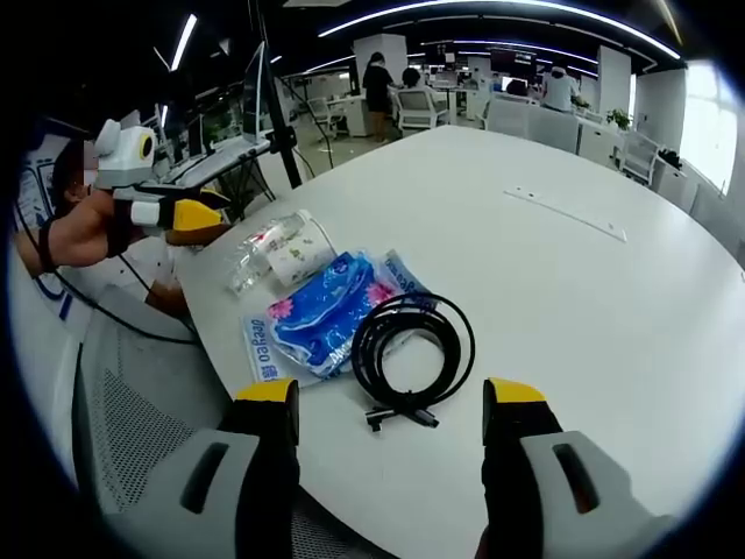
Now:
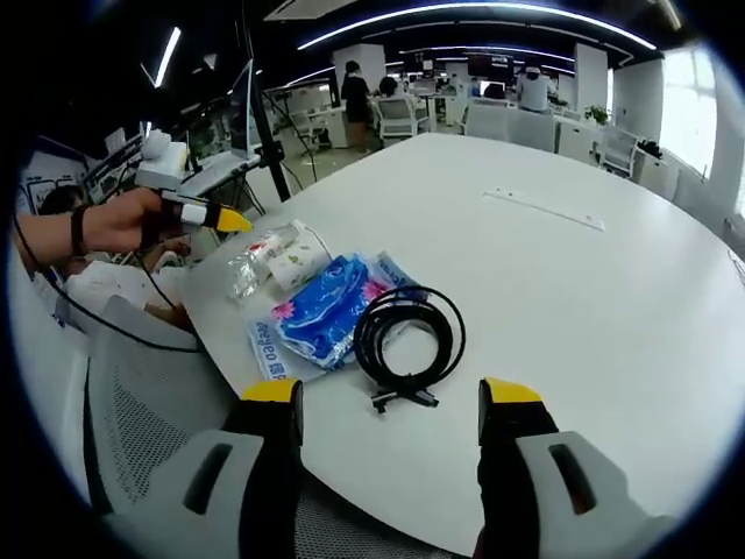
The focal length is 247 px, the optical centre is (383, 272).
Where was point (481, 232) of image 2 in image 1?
[498, 234]
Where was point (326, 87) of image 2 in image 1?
[346, 75]
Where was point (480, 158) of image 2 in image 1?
[500, 155]
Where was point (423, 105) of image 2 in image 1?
[443, 98]
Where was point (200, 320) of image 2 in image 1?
[198, 311]
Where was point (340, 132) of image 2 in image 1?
[359, 120]
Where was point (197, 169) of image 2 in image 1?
[210, 152]
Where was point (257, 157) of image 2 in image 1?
[267, 143]
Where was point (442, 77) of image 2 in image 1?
[464, 71]
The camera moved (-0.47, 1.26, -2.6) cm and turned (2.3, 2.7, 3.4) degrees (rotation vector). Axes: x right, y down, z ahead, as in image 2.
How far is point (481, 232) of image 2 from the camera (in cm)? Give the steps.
Same point in image 1: (498, 234)
Lens distortion: too large to triangulate
Depth ≈ 39.1 cm
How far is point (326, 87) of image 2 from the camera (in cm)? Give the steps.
Same point in image 1: (346, 75)
Lens distortion: too large to triangulate
Depth ≈ 402.7 cm
